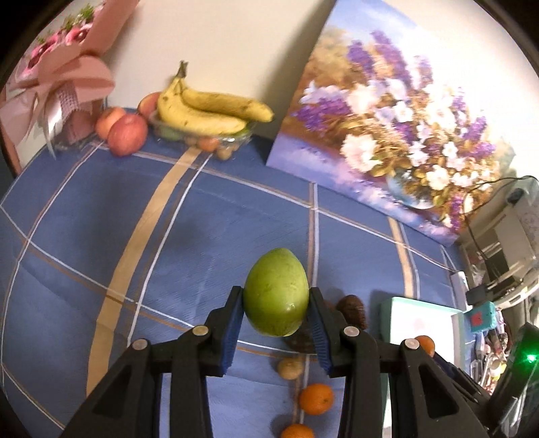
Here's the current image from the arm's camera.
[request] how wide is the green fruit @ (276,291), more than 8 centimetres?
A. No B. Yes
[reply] A
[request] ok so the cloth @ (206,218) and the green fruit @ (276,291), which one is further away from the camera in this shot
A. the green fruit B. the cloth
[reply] B
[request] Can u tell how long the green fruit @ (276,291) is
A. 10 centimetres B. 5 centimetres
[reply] B
